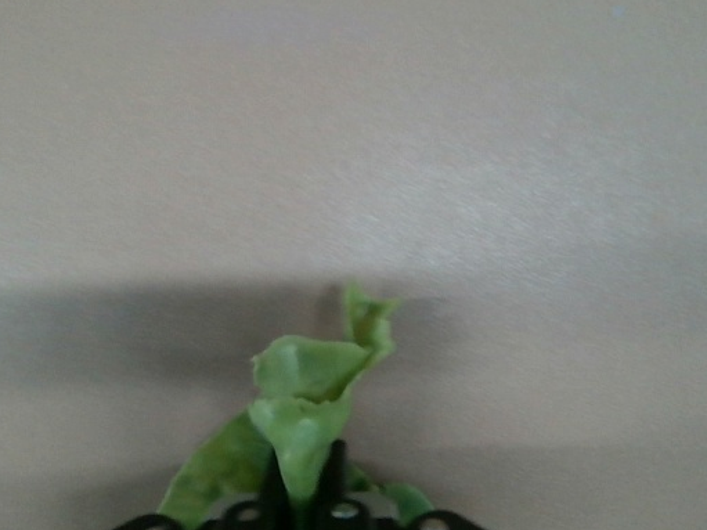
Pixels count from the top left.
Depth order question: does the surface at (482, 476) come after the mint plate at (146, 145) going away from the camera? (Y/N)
No mint plate in view.
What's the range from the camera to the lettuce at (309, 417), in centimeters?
~12.1 centimeters.
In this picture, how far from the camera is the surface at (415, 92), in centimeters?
~15.5 centimeters.
